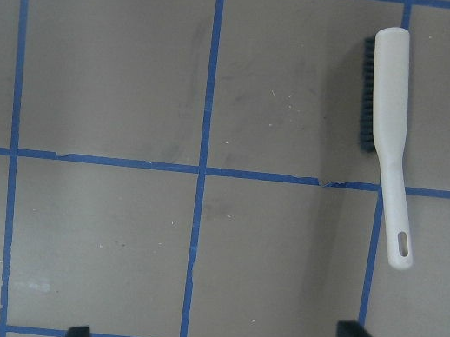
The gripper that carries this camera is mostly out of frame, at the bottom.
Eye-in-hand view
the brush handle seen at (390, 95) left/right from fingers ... right 224 millimetres
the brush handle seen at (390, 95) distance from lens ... 459 millimetres
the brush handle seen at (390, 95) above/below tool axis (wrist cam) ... up 132 millimetres
